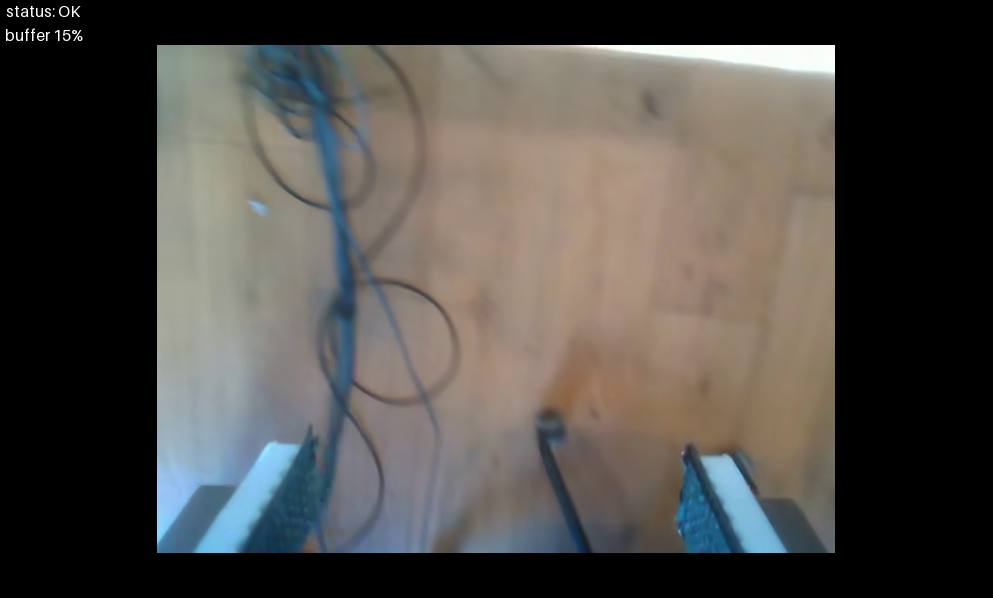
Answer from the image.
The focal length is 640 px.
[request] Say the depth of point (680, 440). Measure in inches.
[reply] Around 14.8 inches.
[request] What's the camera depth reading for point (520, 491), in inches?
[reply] Around 15.2 inches.
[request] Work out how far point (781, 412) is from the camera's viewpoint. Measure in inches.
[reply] Around 14.7 inches.
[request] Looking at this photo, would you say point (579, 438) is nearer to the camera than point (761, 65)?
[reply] No.
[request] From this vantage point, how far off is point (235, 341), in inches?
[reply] Around 14.0 inches.
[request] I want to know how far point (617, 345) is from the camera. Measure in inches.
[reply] Around 14.1 inches.
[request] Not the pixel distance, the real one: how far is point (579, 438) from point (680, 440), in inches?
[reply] Around 2.3 inches.
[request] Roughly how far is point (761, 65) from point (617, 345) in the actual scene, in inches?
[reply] Around 6.2 inches.
